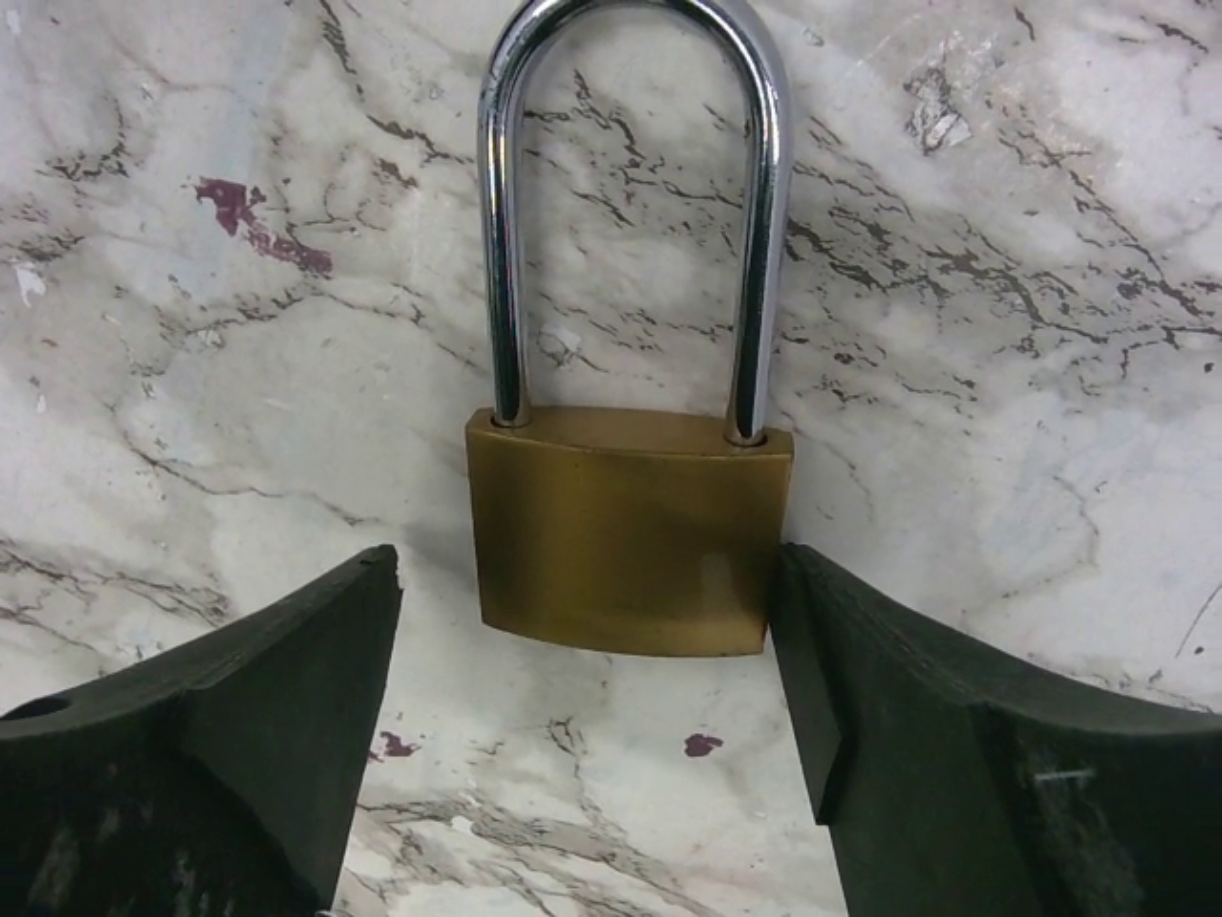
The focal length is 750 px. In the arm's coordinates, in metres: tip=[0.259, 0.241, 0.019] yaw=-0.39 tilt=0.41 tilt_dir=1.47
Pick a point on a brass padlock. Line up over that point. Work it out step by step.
Brass padlock: at (631, 524)
Where the gripper would land: (587, 562)
Gap right in the image ~ 0.010 m
Gap up in the image ~ 0.016 m
Image right, in the arm's axes = (cos(yaw), sin(yaw)) = (cos(-0.39), sin(-0.39)) = (0.925, -0.380)
Image up, in the arm's axes = (-sin(yaw), cos(yaw)) = (0.380, 0.925)
Move = gap right * image right + gap up * image up = 0.010 * (0.925, -0.380) + 0.016 * (0.380, 0.925) = (0.015, 0.011) m
Goal = tip + move = (0.259, 0.241) + (0.015, 0.011) = (0.274, 0.252) m
Distance to move = sqrt(0.015**2 + 0.011**2) = 0.019 m
Lined up to begin with (within 0.02 m)? 0.019 < 0.02, so yes
